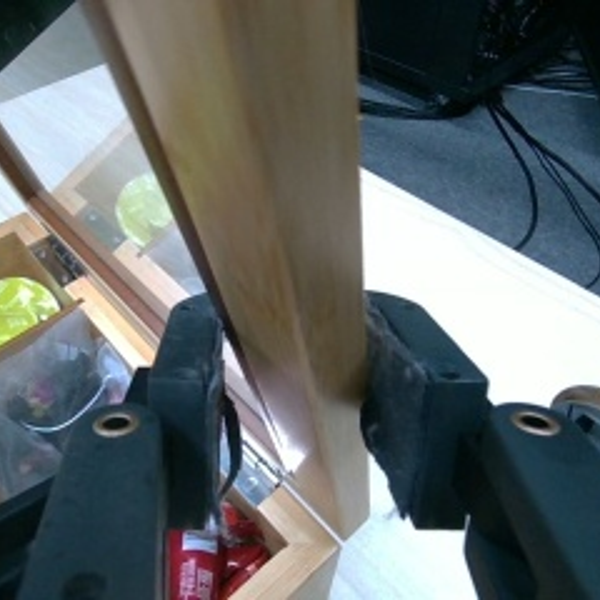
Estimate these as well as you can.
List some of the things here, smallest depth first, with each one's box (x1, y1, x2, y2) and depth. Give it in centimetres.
- red snack packet: [222, 502, 262, 545], 18.3 cm
- red snack packet: [220, 545, 270, 600], 19.5 cm
- black computer case: [358, 0, 575, 102], 147.5 cm

